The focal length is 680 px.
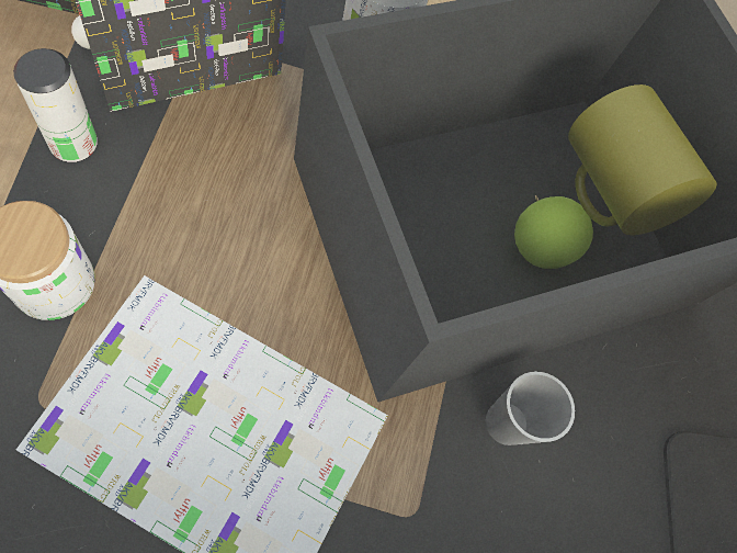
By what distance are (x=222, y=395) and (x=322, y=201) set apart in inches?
8.86

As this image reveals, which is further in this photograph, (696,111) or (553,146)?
(553,146)

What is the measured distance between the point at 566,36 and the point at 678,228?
252mm

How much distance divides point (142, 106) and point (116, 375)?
325mm

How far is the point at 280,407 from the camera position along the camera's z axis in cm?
68.8

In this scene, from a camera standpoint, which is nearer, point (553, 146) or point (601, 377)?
point (601, 377)

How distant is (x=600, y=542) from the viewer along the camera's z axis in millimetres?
693

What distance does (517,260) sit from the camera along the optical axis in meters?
0.792

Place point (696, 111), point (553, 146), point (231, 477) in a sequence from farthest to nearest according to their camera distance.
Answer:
1. point (553, 146)
2. point (696, 111)
3. point (231, 477)

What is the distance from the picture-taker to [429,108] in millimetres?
774

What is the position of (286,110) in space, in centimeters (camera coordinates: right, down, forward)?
(-9.9, -20.2, 82.3)

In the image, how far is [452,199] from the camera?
80.9 cm

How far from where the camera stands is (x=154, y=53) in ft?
2.375

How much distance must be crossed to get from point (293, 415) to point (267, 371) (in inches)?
2.08

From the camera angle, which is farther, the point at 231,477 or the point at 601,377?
the point at 601,377

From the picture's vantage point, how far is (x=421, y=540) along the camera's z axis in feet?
2.183

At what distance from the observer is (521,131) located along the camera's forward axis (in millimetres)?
862

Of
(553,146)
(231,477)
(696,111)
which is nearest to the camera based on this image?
(231,477)

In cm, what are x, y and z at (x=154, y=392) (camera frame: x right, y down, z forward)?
(-21.5, 11.6, 67.3)

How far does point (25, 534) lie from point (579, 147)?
0.646 metres

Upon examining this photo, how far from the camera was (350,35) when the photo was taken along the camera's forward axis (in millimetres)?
610

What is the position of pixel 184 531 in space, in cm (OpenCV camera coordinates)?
(-17.2, 23.9, 63.1)

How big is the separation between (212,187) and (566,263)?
403 millimetres
